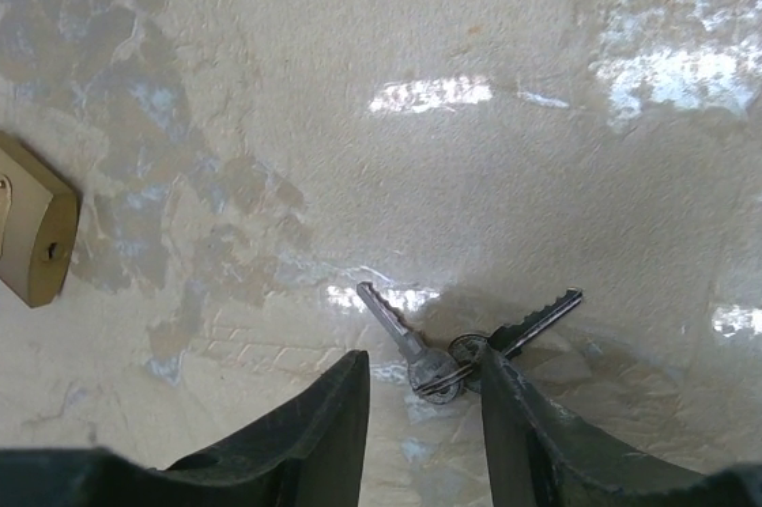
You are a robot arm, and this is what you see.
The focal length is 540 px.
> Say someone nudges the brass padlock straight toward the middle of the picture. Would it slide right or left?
right
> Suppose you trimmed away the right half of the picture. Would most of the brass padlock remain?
yes
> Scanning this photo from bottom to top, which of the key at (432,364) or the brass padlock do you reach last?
the brass padlock
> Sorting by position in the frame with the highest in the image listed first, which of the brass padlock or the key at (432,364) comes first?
the brass padlock
